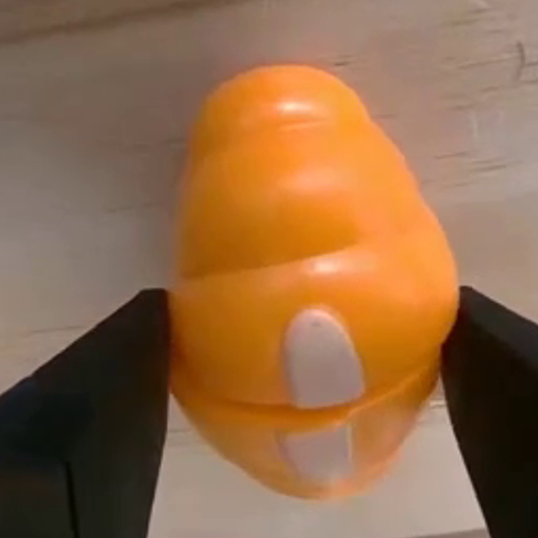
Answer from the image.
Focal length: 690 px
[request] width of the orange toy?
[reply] 3.9 centimetres.
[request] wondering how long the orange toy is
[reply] 6.0 centimetres.
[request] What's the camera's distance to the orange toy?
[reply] 8.7 centimetres.
